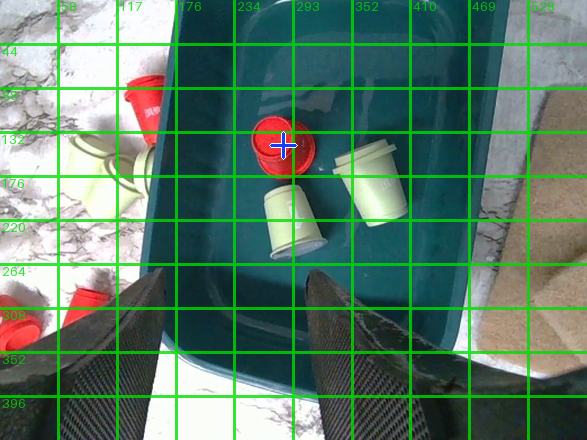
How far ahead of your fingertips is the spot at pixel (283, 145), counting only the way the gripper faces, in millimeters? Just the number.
110
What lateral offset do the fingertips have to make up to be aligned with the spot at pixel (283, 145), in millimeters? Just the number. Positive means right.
28
